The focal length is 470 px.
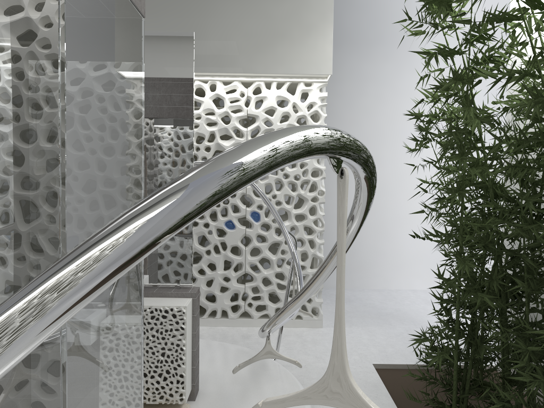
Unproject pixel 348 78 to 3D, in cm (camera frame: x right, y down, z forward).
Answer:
(132, -217, 813)

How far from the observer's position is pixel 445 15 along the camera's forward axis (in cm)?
267

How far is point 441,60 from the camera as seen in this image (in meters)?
8.12

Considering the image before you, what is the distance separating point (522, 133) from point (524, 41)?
1.68ft

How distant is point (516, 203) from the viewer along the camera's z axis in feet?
10.5

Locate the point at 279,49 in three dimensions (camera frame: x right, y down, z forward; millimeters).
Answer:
(83, -1790, 5464)

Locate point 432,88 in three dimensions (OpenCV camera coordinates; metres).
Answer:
(1.05, -0.75, 3.07)

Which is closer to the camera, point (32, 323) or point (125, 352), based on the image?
point (32, 323)

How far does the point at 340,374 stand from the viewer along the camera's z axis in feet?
3.14

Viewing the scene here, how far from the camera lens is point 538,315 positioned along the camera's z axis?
4.12 metres

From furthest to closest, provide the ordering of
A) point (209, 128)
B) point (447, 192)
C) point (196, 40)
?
point (209, 128) > point (196, 40) > point (447, 192)

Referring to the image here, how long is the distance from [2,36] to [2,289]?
68 cm

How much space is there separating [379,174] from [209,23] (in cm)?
410

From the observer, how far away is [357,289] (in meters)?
8.22

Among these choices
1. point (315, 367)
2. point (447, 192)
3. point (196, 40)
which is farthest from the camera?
point (196, 40)

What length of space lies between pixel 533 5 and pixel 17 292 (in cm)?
301

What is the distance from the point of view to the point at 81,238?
1.38 m

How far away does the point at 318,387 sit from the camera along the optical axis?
3.22 ft

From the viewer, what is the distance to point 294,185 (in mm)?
7077

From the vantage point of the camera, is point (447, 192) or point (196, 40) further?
point (196, 40)

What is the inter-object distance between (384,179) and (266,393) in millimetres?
5232

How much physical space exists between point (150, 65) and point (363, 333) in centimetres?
402

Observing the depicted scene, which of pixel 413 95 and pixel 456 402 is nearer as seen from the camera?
pixel 456 402
